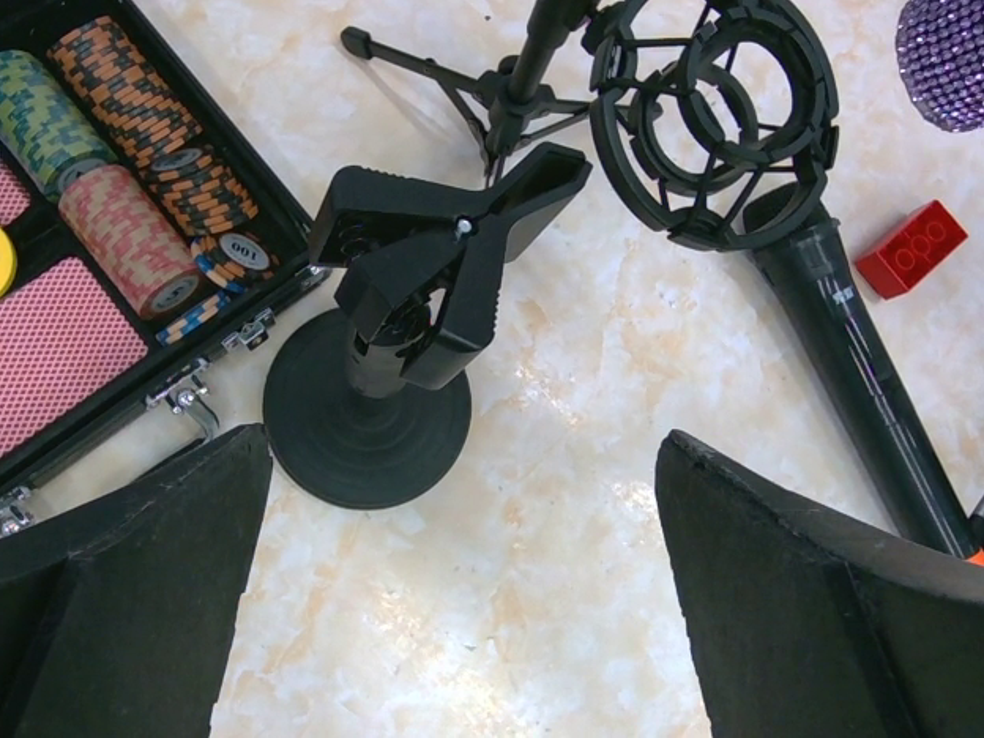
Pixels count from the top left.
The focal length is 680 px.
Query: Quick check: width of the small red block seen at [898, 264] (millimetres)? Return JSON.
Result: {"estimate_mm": 34}
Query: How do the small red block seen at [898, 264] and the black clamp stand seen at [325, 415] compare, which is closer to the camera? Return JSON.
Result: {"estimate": "black clamp stand"}
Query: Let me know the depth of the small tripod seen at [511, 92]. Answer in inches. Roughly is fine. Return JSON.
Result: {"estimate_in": 13}
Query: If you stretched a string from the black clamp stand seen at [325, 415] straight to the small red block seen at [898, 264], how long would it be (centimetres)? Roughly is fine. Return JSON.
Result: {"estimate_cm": 36}
